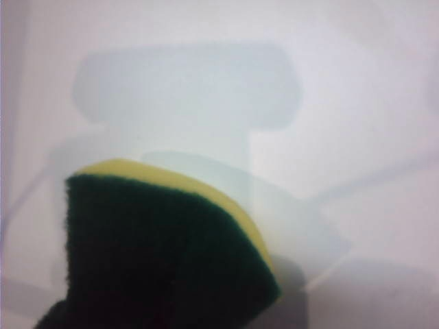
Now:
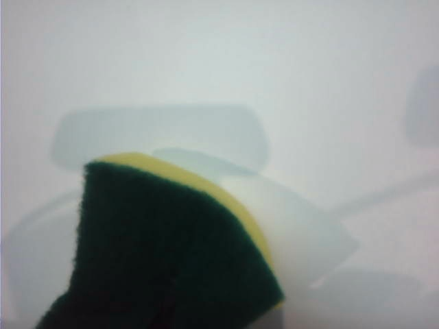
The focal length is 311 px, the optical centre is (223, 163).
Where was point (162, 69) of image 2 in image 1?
out of view
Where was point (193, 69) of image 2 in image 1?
out of view
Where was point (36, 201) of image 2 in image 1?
out of view
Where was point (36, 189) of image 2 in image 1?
out of view
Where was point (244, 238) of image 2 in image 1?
on the gripper
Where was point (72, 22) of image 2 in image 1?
out of view
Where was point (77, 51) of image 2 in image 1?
out of view
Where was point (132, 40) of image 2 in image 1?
out of view
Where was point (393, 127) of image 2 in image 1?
out of view
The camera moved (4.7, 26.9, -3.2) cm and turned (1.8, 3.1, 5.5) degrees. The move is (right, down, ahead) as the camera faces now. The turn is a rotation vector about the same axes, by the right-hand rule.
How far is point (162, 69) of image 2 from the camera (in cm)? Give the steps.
Match in image 1: out of view, so can't triangulate
Estimated depth ≈ 12.1 cm
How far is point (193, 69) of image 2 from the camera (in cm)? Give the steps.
Match in image 1: out of view, so can't triangulate
Estimated depth ≈ 11.7 cm
